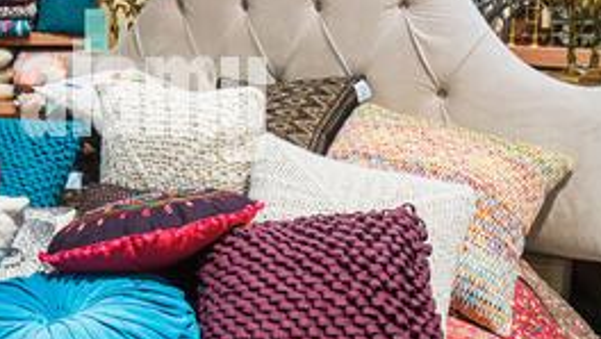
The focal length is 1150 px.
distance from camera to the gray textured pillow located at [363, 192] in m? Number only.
2.08

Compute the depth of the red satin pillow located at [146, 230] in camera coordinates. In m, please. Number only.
1.89

